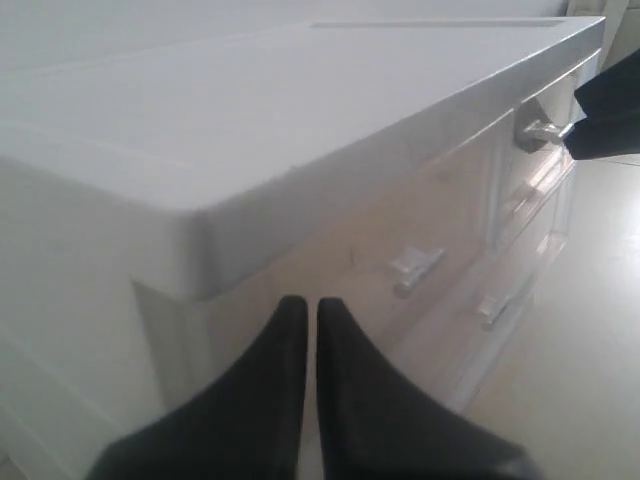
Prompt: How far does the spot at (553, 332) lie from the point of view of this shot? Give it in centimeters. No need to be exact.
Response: ~43 cm

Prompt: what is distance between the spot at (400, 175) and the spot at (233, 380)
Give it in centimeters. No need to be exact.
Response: ~8 cm

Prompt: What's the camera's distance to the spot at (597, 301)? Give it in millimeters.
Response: ~455 mm

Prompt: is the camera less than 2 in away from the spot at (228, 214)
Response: no

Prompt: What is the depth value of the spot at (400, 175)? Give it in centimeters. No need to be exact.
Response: ~13 cm

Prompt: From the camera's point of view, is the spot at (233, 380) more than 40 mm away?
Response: yes

